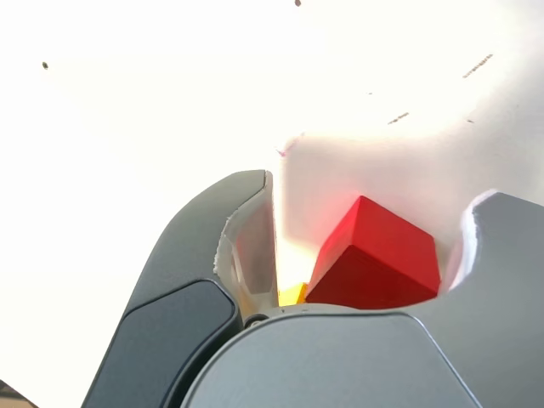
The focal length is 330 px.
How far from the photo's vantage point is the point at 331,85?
0.14 m

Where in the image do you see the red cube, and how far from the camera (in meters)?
[374, 254], 0.120 meters

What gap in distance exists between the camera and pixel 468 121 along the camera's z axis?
0.409 feet

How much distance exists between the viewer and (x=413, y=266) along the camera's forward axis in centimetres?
12.5

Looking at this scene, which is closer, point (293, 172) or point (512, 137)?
point (512, 137)

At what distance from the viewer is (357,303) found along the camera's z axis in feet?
0.42

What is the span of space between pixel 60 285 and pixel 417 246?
29.8cm

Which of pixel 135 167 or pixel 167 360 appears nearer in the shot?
pixel 167 360

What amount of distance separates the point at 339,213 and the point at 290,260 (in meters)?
0.04

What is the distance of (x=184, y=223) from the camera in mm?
89

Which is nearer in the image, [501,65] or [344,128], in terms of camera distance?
[501,65]

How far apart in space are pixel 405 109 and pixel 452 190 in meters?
0.04

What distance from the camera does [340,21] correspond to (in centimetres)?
12.3

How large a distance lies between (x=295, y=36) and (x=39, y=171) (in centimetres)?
19.9

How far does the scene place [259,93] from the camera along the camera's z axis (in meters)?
0.15

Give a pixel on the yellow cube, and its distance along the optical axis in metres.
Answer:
(294, 294), 0.189 metres

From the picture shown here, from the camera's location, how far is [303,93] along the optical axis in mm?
141

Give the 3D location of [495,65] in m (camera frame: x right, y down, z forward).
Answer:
(0.079, -0.048, 0.114)

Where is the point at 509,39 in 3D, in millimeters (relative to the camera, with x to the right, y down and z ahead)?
(80, -55, 109)
